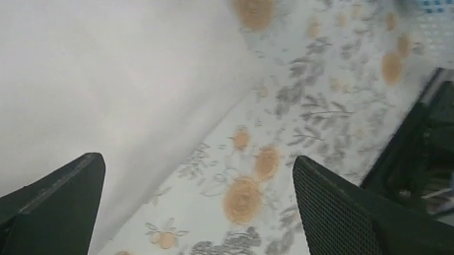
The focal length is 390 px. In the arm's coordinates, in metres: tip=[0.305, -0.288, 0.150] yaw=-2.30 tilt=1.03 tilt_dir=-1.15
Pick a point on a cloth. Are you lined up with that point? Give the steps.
Cloth: at (65, 29)
Where the gripper would land if lowered vertically: (86, 146)
Offset right in the picture ≈ -0.015 m
Offset up in the picture ≈ 0.077 m
Picture right, in the arm's axes = (cos(yaw), sin(yaw)) = (cos(-2.30), sin(-2.30)) = (-0.666, -0.746)
Picture up, in the arm's axes = (-sin(yaw), cos(yaw)) = (0.746, -0.666)
Move = offset right × picture right + offset up × picture up = -0.015 × (-0.666, -0.746) + 0.077 × (0.746, -0.666) = (0.067, -0.040) m
Target = tip + move = (0.305, -0.288) + (0.067, -0.040) = (0.372, -0.328) m
Distance to move = √(0.067² + (-0.040)²) = 0.078 m
Lined up (within 0.02 m)? 0.078 ≥ 0.02, so no
